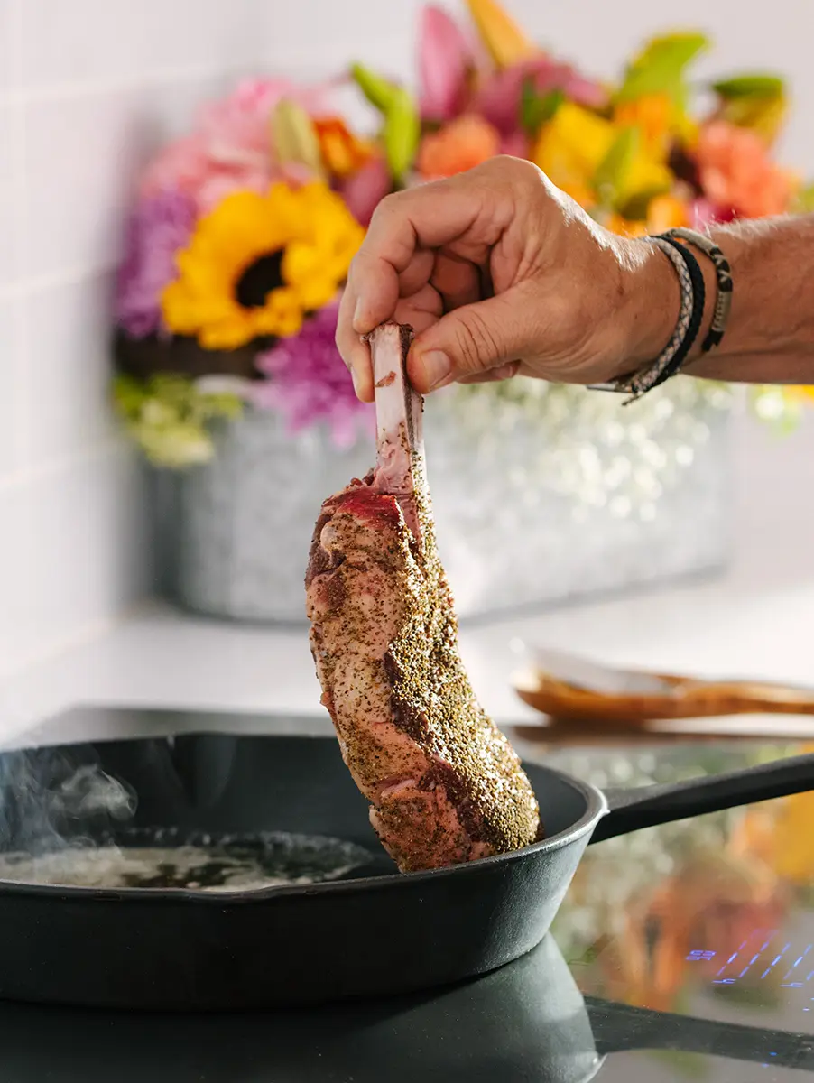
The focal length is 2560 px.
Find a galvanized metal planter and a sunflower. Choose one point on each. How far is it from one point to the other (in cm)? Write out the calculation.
Galvanized metal planter: pixel (487, 502), depth ≈ 167.7 cm
Sunflower: pixel (261, 264), depth ≈ 161.5 cm
Difference in the image plane ≈ 20.7 cm
Depth difference = 167.7 - 161.5 = 6.2 cm
Straight-line distance = sqrt(difference in the image plane^2 + depth difference^2) = sqrt(20.7^2 + 6.2^2) = 21.6 cm
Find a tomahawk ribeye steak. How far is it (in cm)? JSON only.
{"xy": [405, 656], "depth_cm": 98.8}
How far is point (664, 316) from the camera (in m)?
1.162
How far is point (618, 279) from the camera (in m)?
1.122
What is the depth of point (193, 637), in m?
1.672
